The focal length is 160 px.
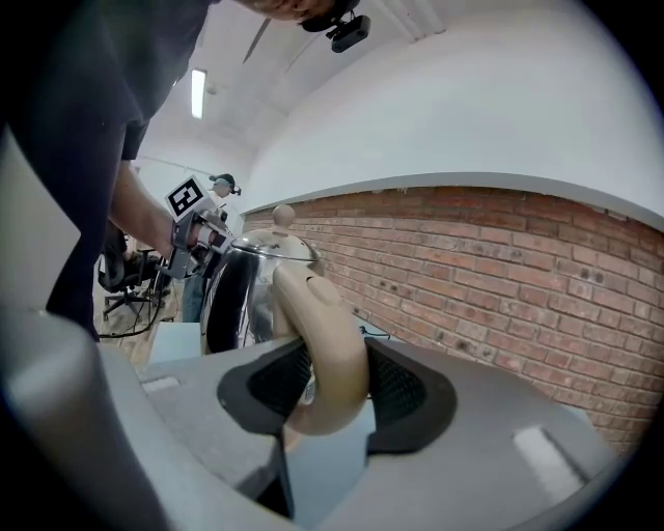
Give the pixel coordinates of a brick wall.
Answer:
(499,279)

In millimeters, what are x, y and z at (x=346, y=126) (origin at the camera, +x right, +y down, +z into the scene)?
(71, -918, 822)

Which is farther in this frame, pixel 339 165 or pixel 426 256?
pixel 339 165

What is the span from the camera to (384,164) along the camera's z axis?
0.60m

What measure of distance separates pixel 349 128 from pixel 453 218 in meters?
0.83

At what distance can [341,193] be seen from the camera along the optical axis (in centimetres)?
87.2

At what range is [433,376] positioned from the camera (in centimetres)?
5.6

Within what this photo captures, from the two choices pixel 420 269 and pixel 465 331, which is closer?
pixel 465 331

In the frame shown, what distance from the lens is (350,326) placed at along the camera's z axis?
0.10 m

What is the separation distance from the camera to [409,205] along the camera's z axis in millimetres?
637

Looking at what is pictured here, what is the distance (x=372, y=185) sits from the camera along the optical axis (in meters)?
0.68

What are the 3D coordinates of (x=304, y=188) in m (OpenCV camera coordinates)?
(-0.223, -0.574, 1.066)

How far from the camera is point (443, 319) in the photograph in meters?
0.49

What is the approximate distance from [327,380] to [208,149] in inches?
158.70

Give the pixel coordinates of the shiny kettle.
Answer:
(240, 290)

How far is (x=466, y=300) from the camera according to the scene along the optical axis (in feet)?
1.46

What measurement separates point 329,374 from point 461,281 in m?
0.59

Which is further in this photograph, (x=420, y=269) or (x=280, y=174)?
(x=280, y=174)

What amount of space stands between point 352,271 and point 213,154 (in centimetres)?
366.6
